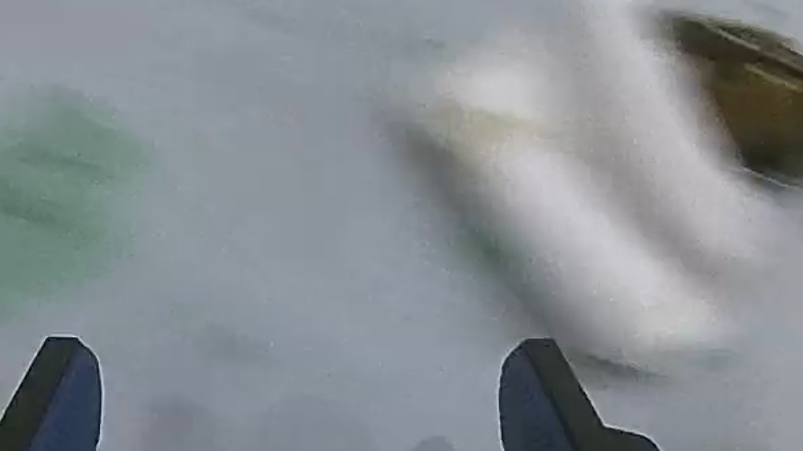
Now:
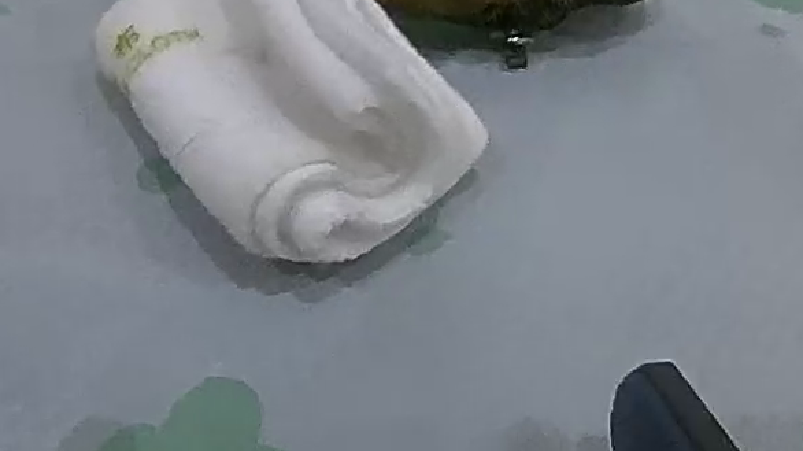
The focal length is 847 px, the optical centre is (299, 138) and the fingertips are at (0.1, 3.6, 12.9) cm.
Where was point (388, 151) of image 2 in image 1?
[719, 283]
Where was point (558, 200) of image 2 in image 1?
[795, 332]
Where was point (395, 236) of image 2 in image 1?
[709, 357]
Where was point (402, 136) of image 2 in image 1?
[731, 273]
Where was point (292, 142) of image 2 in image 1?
[642, 260]
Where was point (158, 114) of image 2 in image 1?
[514, 201]
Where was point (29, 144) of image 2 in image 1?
[340, 190]
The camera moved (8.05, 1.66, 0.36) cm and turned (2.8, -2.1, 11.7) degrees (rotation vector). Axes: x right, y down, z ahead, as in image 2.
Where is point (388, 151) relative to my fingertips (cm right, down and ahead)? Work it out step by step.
Match in image 1: (719, 283)
Lens distortion: too large to triangulate
Depth by eye ≈ 14.8 cm
Right of the camera = (x - centre x) · depth / focal length = (388 - 299) · 14.8 / 847 = 1.6 cm
Down from the camera = (y - centre y) · depth / focal length = (151 - 138) · 14.8 / 847 = 0.2 cm
From the fingertips = (right, down, depth) - fingertips = (1.6, 0.2, 14.8) - (0.1, 3.6, 12.9) = (1.5, -3.4, 1.9) cm
Is that point where the fingertips would close? no
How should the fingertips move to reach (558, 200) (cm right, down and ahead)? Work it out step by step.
Match in image 1: (795, 332)
Lens distortion: too large to triangulate
Depth by eye ≈ 16.5 cm
Right of the camera ≈ 5.2 cm
Down from the camera ≈ 1.3 cm
From the fingertips = (right, down, depth) - fingertips = (5.2, 1.3, 16.5) - (0.1, 3.6, 12.9) = (5.1, -2.3, 3.6) cm
Is that point where the fingertips would close? no
